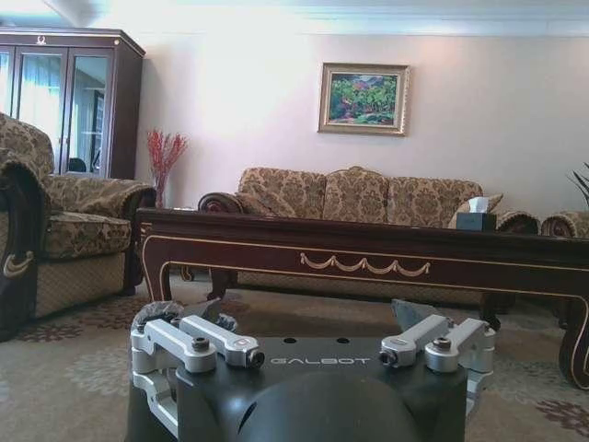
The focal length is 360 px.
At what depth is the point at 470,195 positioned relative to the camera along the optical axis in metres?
2.811

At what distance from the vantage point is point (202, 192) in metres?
3.393

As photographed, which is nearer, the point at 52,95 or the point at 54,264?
the point at 54,264

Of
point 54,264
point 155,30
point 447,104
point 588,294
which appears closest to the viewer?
point 588,294

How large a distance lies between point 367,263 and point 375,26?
9.432 feet

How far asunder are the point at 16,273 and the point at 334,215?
2.202m

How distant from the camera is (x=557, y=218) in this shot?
81.09 inches

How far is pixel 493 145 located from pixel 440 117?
0.524 m

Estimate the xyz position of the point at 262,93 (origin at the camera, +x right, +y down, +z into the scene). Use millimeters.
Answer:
(-258, -1230, 3419)

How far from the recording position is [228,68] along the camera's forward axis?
136.05 inches

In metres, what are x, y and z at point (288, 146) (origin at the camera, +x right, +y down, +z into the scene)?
(-0.014, -0.715, 3.392)

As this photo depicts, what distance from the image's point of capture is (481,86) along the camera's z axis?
3193 millimetres

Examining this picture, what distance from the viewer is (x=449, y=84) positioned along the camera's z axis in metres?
3.225

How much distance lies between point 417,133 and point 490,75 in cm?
80.5

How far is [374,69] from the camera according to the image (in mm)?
3284

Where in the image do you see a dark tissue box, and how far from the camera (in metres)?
[476,220], 1.539 metres

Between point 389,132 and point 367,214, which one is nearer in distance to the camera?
point 367,214

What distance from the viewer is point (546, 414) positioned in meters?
1.005
